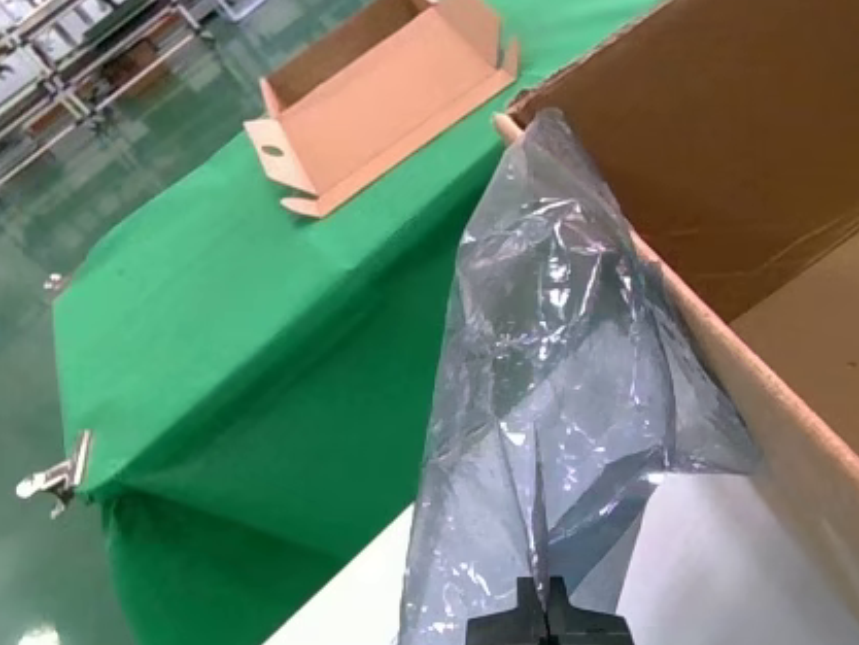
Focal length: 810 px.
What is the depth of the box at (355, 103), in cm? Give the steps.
Real size ≈ 29.4 cm
Opposite edges: (265, 169), (489, 8)
Size in pixels = √((489 − 265)² + (169 − 8)²) = 276 px
Depth = focal length × real size / size in pixels = 810 × 29.4 / 276 = 86.3 cm
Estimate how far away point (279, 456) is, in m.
0.71
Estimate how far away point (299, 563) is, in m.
0.75
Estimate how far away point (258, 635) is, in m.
0.76
